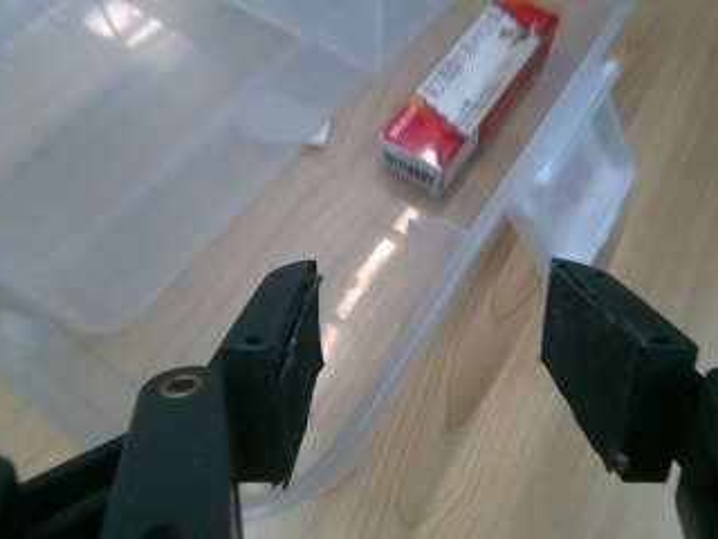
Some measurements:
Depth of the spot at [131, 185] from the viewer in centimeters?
Around 26.8 centimetres.
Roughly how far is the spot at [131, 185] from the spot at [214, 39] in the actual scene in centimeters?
Around 12.1 centimetres.
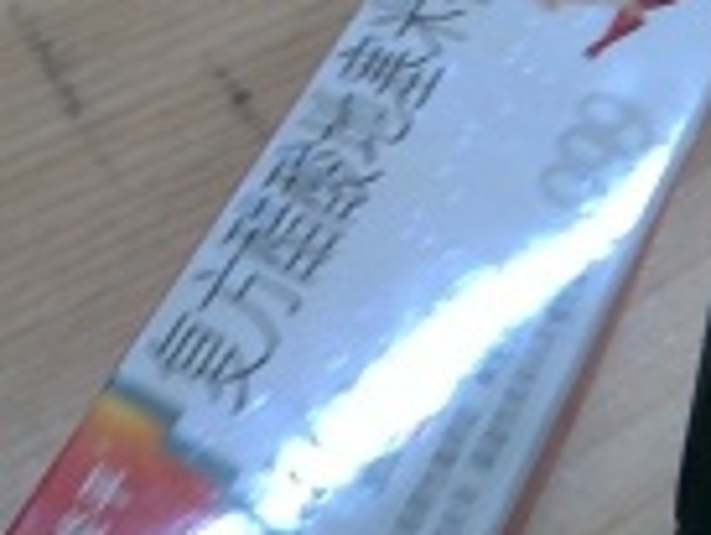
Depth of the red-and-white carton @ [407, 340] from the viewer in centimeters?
Around 11.5 centimetres.
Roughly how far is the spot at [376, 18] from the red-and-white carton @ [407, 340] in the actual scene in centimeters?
Around 4.0 centimetres.
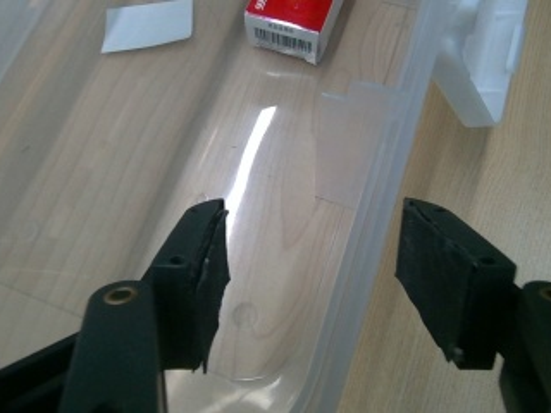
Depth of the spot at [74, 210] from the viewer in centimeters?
Around 18.8 centimetres.
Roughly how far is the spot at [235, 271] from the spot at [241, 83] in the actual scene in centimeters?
Around 10.0 centimetres.
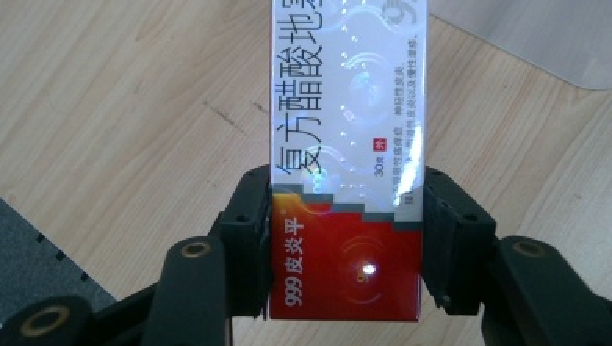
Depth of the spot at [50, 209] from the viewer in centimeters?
Around 25.1 centimetres.
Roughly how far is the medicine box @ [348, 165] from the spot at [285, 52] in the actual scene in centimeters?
Around 3.2 centimetres.
